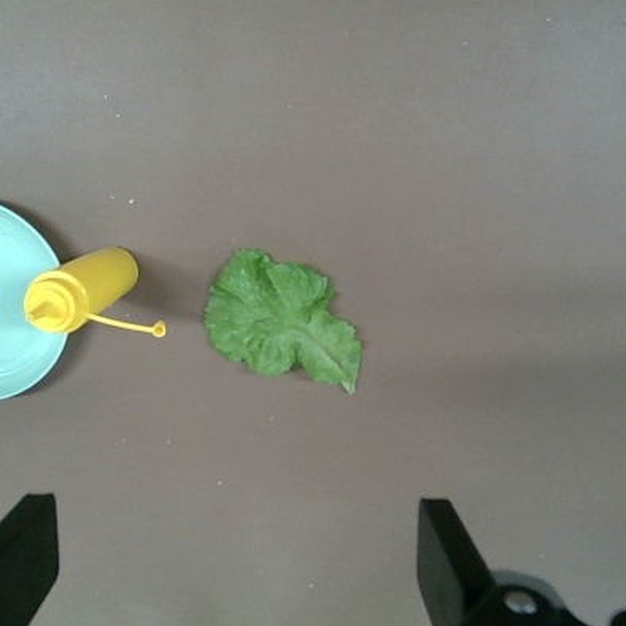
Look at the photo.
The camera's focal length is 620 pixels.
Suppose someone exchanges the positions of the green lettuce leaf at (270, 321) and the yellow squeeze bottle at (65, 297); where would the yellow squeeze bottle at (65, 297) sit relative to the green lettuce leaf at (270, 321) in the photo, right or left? Right.
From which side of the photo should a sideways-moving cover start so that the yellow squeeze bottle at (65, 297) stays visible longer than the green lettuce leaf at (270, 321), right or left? Right.
